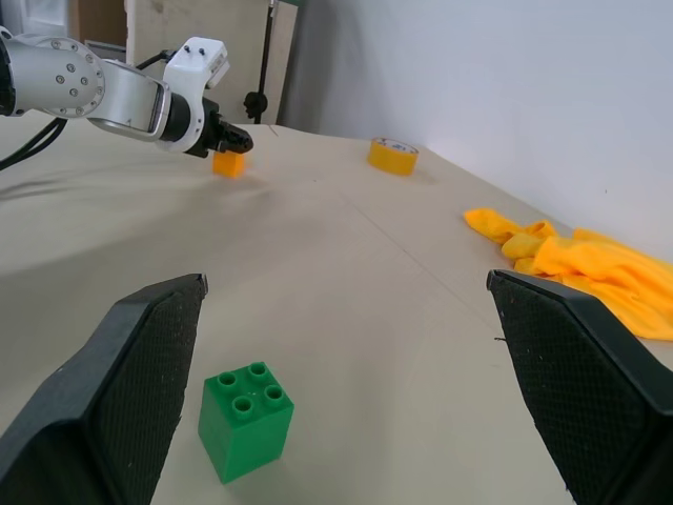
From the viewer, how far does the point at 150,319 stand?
2.85 inches

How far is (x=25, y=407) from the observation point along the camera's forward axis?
5.6cm

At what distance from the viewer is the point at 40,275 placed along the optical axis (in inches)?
11.23

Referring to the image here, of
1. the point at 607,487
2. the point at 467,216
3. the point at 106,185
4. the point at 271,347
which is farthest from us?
the point at 467,216

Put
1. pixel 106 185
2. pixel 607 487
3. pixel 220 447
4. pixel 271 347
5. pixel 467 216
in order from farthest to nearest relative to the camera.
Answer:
pixel 467 216 > pixel 106 185 > pixel 271 347 > pixel 220 447 > pixel 607 487

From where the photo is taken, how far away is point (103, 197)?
39.7 centimetres

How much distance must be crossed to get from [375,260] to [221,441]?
0.859ft

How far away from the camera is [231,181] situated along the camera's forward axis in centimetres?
51.3

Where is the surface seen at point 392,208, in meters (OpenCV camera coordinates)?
(0.082, -0.056, 0.558)

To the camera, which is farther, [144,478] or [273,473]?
[273,473]

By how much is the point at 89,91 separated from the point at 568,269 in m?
0.482

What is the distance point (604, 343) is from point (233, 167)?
1.621 ft

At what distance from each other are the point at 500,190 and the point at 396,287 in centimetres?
50.7

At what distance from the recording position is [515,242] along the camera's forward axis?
49.3cm

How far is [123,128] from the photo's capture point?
34.8cm

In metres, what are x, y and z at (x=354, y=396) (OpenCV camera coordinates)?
(0.014, 0.089, 0.254)

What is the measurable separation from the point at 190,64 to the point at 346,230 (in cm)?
23.0

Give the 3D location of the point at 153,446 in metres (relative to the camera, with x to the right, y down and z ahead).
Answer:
(-0.031, 0.034, 0.071)

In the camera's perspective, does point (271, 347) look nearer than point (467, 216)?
Yes

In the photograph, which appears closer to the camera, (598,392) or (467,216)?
(598,392)

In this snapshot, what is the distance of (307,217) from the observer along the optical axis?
18.64 inches

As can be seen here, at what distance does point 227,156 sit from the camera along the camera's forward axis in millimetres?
508

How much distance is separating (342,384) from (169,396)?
19.3 cm
